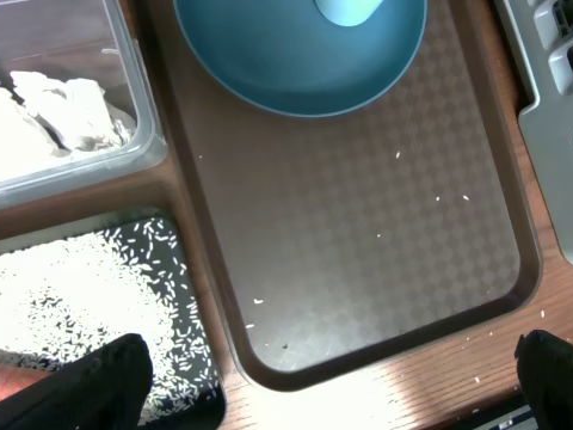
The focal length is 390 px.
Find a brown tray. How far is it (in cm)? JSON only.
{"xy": [361, 204], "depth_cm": 35.7}
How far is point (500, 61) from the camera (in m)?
0.385
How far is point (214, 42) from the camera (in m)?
0.330
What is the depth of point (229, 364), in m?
0.337
